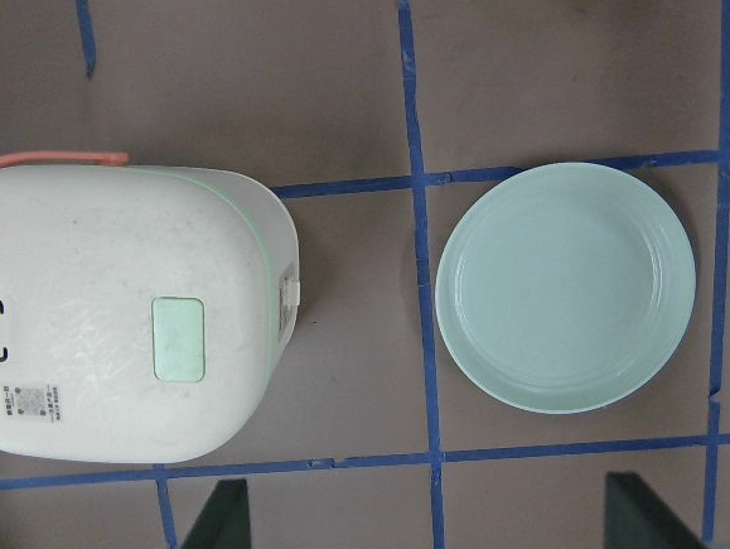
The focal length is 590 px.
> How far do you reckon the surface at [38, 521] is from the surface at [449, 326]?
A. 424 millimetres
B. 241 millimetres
A.
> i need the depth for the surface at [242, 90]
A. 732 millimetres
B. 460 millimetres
B.
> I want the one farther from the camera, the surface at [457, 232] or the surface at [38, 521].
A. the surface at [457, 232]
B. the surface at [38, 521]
B.
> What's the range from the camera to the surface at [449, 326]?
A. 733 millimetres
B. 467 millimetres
B.
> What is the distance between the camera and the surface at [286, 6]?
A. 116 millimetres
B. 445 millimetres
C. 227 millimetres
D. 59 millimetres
B.
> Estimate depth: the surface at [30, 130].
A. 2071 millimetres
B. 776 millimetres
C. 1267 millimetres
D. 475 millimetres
D.
